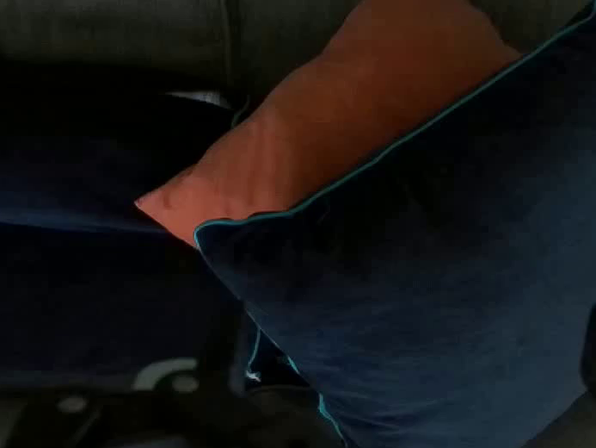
camera to the spot at 522,34 distance pls
Report lengths in millimetres. Use a full sentence. -> As far as I can tell, the spot at 522,34 is 724 mm from the camera.
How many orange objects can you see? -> Just one
How far do you reckon the blue pillow at 470,263 is from the spot at 124,22, in millimetres? Use a full sentence. -> The estimated distance from the spot at 124,22 to the blue pillow at 470,263 is 456 mm.
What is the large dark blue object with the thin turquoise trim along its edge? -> It is a pillow.
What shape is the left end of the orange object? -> A pointed corner
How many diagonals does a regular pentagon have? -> A regular pentagon has five diagonals.
What's the camera depth reading for the blue pillow at 470,263, in millimetres? Use a full sentence. -> The blue pillow at 470,263 is at a depth of 491 mm.
